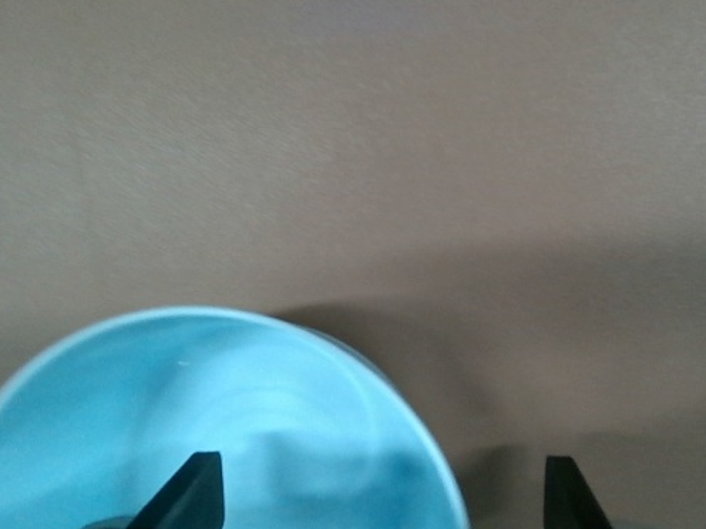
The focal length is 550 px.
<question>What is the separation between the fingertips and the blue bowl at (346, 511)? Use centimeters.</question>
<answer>Looks like 1.8cm.</answer>
